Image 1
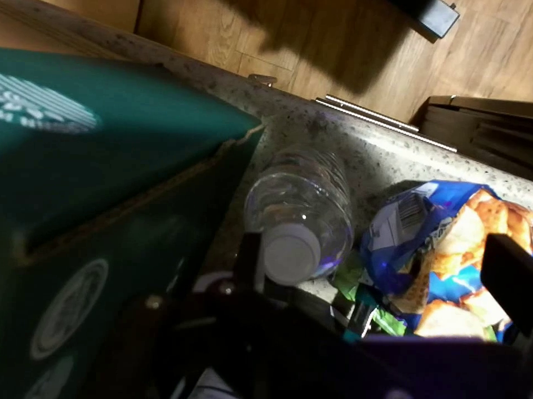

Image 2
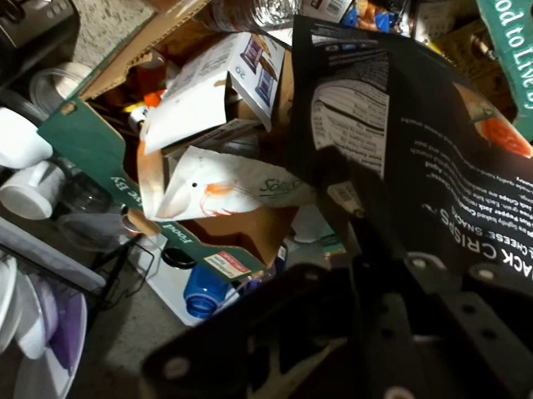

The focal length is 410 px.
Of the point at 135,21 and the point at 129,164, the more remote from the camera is the point at 135,21.
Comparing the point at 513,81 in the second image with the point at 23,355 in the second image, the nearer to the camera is the point at 513,81 in the second image.
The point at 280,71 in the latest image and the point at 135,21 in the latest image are 29.1 cm apart.
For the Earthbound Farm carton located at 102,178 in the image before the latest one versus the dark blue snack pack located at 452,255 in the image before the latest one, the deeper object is the dark blue snack pack.
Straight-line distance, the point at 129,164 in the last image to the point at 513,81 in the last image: 51.4 cm.
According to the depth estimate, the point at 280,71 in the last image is 72.3 cm from the camera.
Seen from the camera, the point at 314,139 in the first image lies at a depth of 36.1 cm.
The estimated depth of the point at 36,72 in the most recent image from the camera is 82.1 cm.
